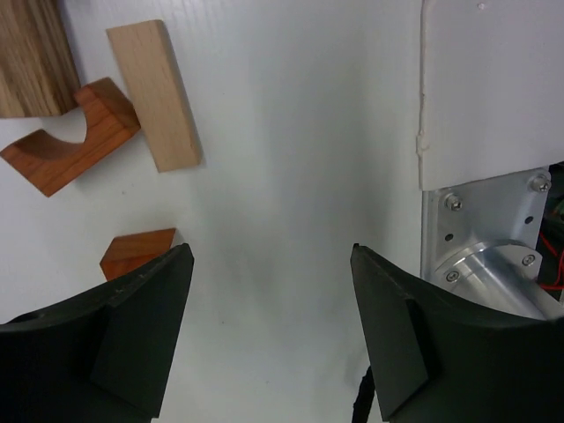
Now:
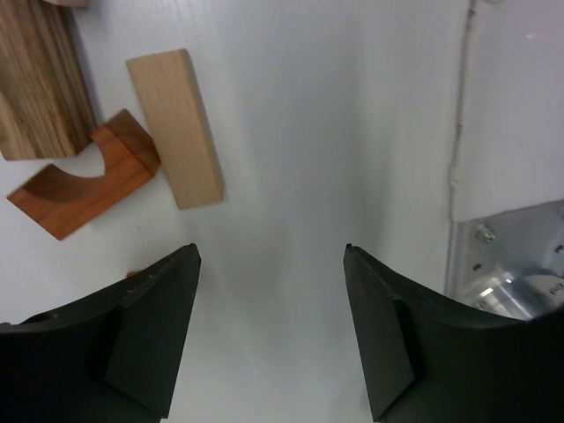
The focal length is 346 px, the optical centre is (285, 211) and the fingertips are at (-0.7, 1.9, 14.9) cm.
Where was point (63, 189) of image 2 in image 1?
[51, 149]
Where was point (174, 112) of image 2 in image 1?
[152, 79]
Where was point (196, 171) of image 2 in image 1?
[173, 134]
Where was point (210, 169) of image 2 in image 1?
[186, 133]
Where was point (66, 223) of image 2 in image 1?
[53, 179]
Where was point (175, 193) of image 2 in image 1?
[155, 156]
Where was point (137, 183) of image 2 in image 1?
[118, 143]
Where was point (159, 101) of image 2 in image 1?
[138, 68]
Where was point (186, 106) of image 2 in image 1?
[162, 73]
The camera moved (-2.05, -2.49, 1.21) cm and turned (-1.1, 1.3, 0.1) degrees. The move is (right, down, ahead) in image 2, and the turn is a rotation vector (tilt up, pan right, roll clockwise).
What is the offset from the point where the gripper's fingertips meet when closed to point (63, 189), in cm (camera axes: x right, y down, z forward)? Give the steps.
Same point in image 1: (51, 149)
Lens distortion: small
With the camera's turn undone = (51, 149) rotated by (1.1, -1.3, -0.1) degrees = (38, 142)
Shift in y = 142 - 189 = -47 px
Pixels from centre = 142 - 211 = -69 px
Depth = (focal length * move down - pixels from centre * move ahead) / shift = (346 * (-2.49) - (-69) * 1.21) / (-47) = (-861.54 - (-83.49)) / (-47) = -778.05 / (-47) = 16.6 cm
Right of the camera = (x - centre x) * depth / focal length = (63 - 285) * 16.6 / 346 = -10.7 cm
Down from the camera = (y - centre y) * depth / focal length = (189 - 211) * 16.6 / 346 = -1.1 cm
From the fingertips = (right, down, depth) - fingertips = (-10.7, -1.1, 16.6) - (-0.7, 1.9, 14.9) = (-10.0, -3.0, 1.7) cm
Between the fingers? no
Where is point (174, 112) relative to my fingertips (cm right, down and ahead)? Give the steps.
Same point in image 1: (152, 79)
Lens distortion: small
With the camera's turn undone = (152, 79) rotated by (1.1, -1.3, -0.1) degrees = (142, 70)
Shift in y = 70 - 112 = -42 px
Pixels from centre = 70 - 211 = -141 px
Depth = (focal length * move down - pixels from centre * move ahead) / shift = (346 * (-2.49) - (-141) * 1.21) / (-42) = (-861.54 - (-170.61)) / (-42) = -690.93 / (-42) = 16.5 cm
Right of the camera = (x - centre x) * depth / focal length = (174 - 285) * 16.5 / 346 = -5.3 cm
Down from the camera = (y - centre y) * depth / focal length = (112 - 211) * 16.5 / 346 = -4.7 cm
From the fingertips = (right, down, depth) - fingertips = (-5.3, -4.7, 16.5) - (-0.7, 1.9, 14.9) = (-4.6, -6.6, 1.6) cm
Between the fingers? no
